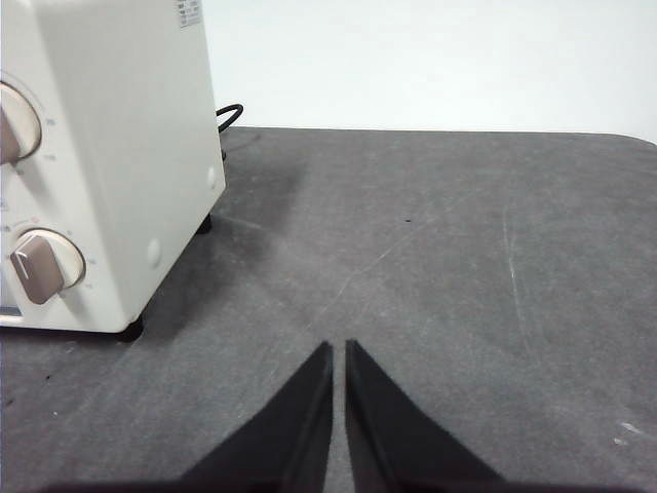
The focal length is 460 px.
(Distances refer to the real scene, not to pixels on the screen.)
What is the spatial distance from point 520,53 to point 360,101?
0.221 meters

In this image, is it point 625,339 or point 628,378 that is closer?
point 628,378

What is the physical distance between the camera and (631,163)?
587 millimetres

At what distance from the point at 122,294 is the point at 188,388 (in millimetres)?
66

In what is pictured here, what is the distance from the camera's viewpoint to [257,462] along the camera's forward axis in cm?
7.0

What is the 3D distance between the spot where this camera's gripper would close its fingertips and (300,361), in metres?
0.174

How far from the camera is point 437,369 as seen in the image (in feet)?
0.934

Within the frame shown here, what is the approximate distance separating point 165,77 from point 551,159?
1.592 ft

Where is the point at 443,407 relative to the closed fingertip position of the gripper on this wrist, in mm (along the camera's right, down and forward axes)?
(59, 61, 137)

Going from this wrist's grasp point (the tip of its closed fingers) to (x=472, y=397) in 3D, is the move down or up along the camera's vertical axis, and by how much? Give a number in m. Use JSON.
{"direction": "down", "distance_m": 0.058}

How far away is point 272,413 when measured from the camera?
0.275 ft

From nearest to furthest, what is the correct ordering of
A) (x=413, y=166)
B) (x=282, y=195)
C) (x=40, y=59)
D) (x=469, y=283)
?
(x=40, y=59), (x=469, y=283), (x=282, y=195), (x=413, y=166)

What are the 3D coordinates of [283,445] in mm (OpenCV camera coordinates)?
(-8, 32, 74)

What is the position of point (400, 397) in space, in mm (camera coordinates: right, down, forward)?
(12, 30, 89)

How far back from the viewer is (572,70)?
628 mm

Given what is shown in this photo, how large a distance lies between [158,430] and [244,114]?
52.7 cm

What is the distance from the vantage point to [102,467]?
227mm

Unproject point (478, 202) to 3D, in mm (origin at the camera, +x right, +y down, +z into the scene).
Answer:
(148, -44, 483)

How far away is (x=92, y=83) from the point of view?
219mm

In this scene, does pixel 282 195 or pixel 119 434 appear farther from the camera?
pixel 282 195

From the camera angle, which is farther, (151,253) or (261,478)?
(151,253)

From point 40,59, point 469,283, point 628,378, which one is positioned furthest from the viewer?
point 469,283

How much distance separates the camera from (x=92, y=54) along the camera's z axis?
8.59 inches

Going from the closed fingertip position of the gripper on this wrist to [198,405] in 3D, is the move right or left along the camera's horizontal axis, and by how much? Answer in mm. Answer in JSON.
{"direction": "left", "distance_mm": 78}

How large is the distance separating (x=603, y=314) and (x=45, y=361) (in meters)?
0.372

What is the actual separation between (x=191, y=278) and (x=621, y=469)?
0.298 metres

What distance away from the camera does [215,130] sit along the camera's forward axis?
387mm
